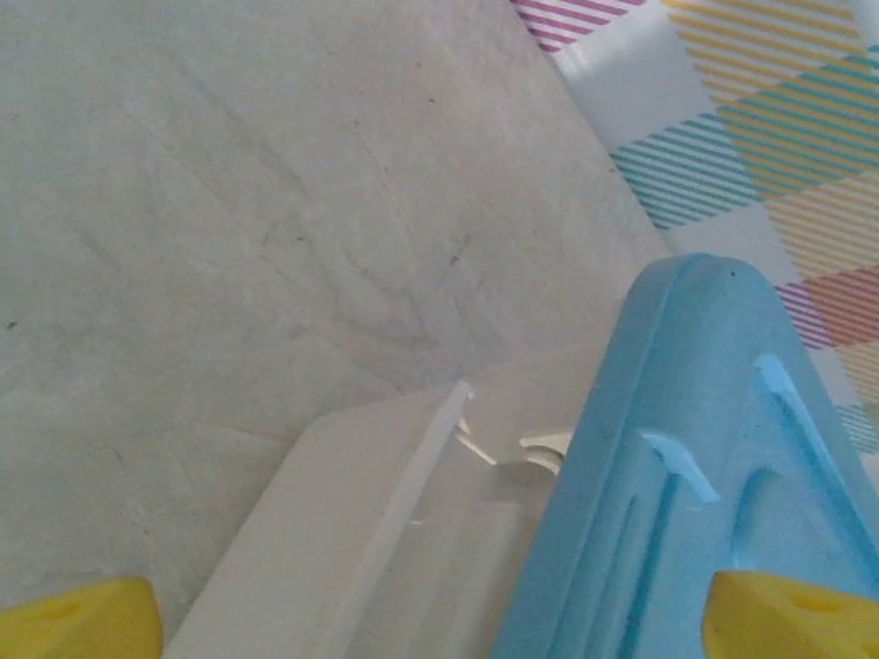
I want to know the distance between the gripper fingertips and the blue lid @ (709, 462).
2.6 in.
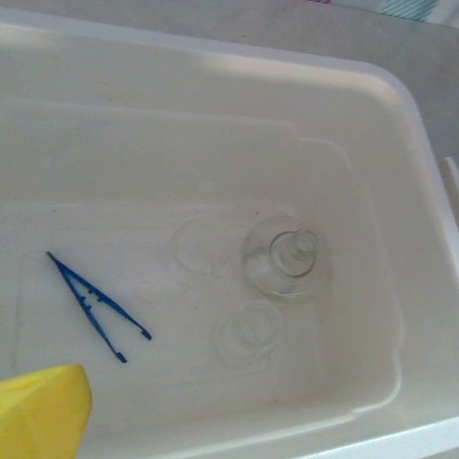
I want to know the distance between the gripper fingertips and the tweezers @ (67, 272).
10.8 in.
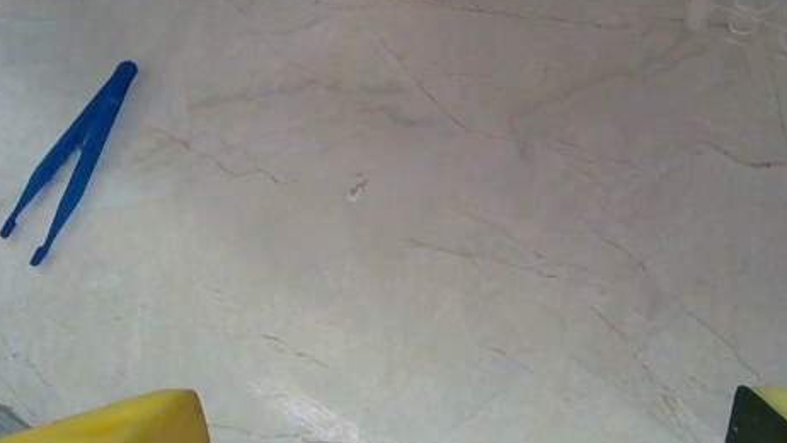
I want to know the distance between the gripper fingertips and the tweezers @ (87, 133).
11.6 in.
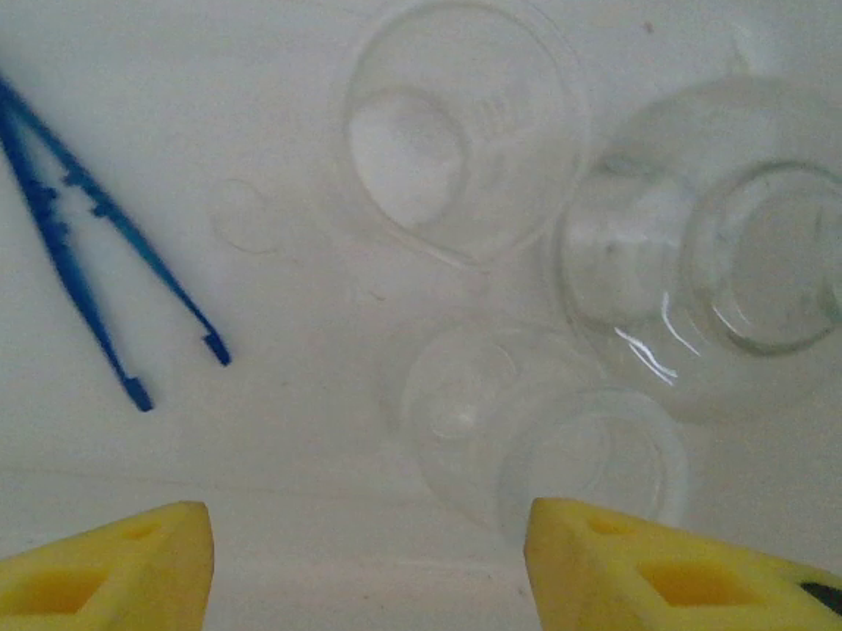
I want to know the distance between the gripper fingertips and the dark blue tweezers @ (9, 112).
5.4 in.
